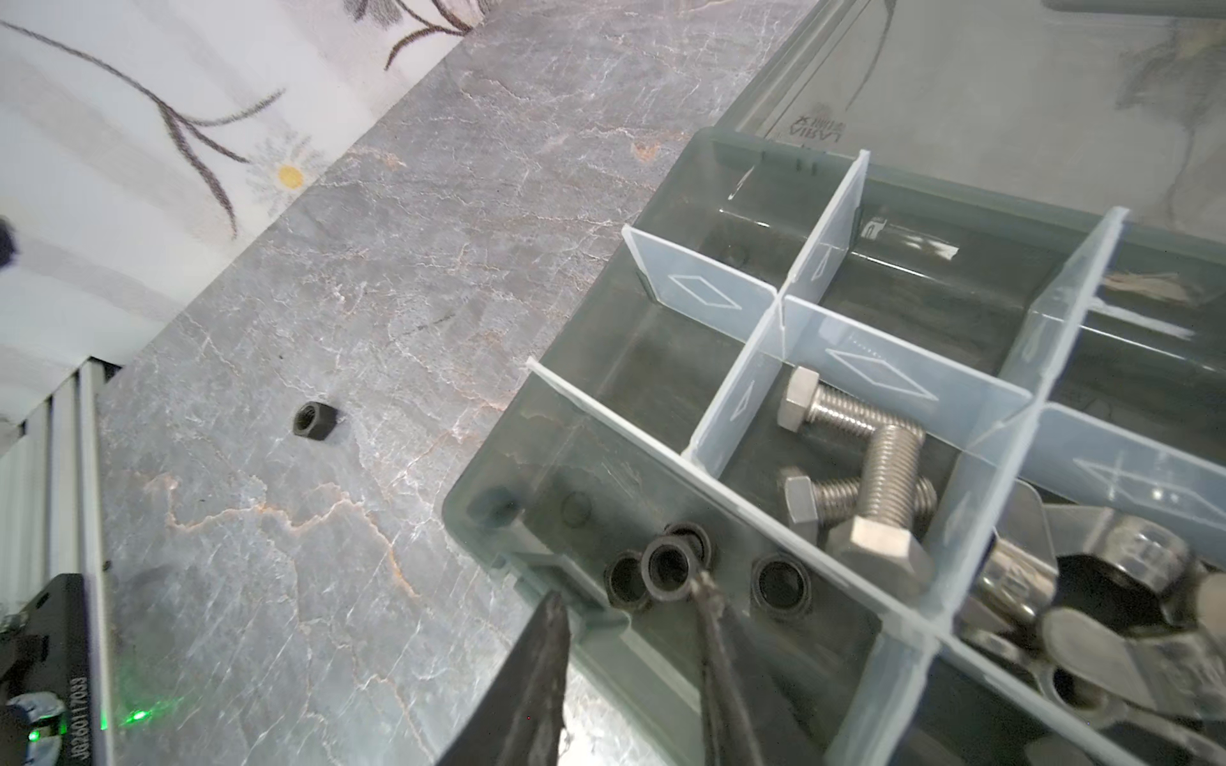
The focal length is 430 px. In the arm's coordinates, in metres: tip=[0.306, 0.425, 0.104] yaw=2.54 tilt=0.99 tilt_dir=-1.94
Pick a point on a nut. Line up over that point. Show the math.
Nut: pixel (670, 567)
Where the gripper would land: (699, 613)
Offset right in the picture ≈ -0.009 m
Offset up in the picture ≈ 0.015 m
Picture right, in the arm's axes = (cos(yaw), sin(yaw)) = (cos(2.54), sin(2.54)) = (-0.824, 0.566)
Picture up, in the arm's axes = (-sin(yaw), cos(yaw)) = (-0.566, -0.824)
Move = offset right * picture right + offset up * picture up = -0.009 * (-0.824, 0.566) + 0.015 * (-0.566, -0.824) = (-0.001, -0.017) m
New position = tip + move = (0.306, 0.425) + (-0.001, -0.017) = (0.305, 0.408) m
Distance to move = sqrt((-0.001)^2 + (-0.017)^2) = 0.017 m
Lined up before the move (within 0.02 m)? 0.017 < 0.02, so yes
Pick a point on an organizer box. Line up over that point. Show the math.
Organizer box: pixel (484, 464)
Where the gripper would land: (699, 613)
Offset right in the picture ≈ -0.074 m
Offset up in the picture ≈ 0.050 m
Picture right, in the arm's axes = (cos(yaw), sin(yaw)) = (cos(2.54), sin(2.54)) = (-0.824, 0.566)
Picture up, in the arm's axes = (-sin(yaw), cos(yaw)) = (-0.566, -0.824)
Move = offset right * picture right + offset up * picture up = -0.074 * (-0.824, 0.566) + 0.050 * (-0.566, -0.824) = (0.033, -0.083) m
New position = tip + move = (0.306, 0.425) + (0.033, -0.083) = (0.339, 0.342) m
Distance to move = sqrt(0.033^2 + (-0.083)^2) = 0.089 m
Lined up before the move (within 0.02 m)? 0.089 >= 0.02, so no
